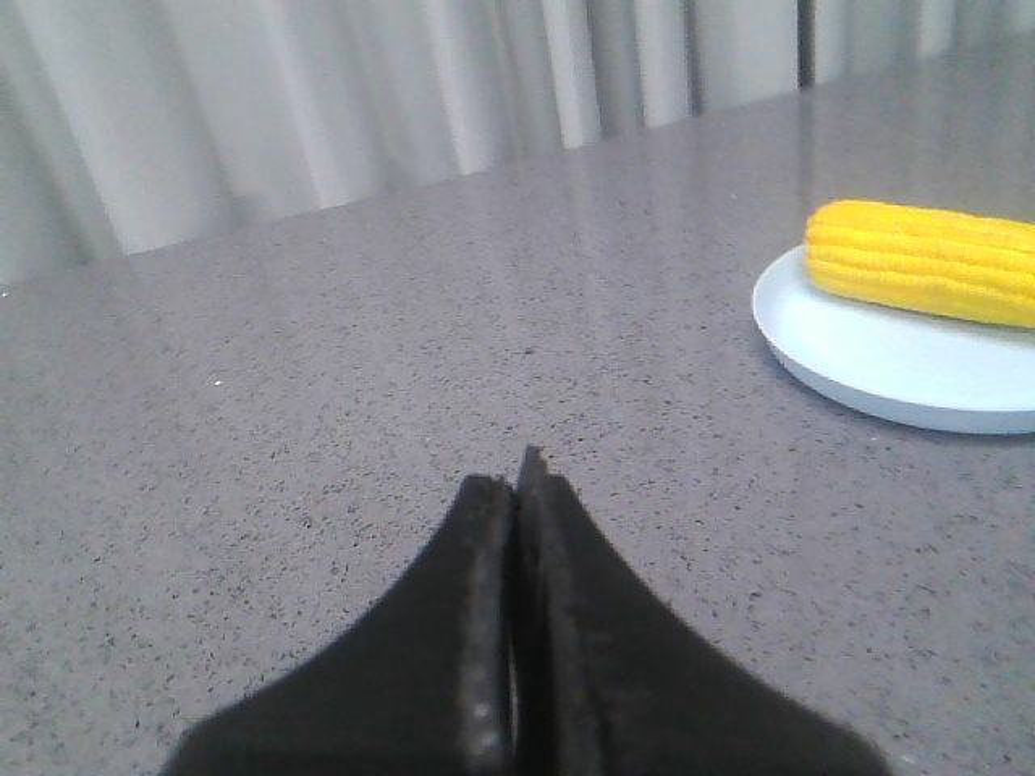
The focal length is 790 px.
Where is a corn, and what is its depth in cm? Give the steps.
Position in the image: (943, 262)
Opposite edges: (915, 308), (930, 209)
Span in pixels = √((930 - 915)² + (308 - 209)²) = 100 px
Physical span ≈ 4.9 cm
Distance from the camera = focal length · physical span / span in pixels = 790 · 4.9 / 100 = 38.7 cm
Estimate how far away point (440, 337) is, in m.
0.479
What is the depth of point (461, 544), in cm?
9.7
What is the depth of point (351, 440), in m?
0.401
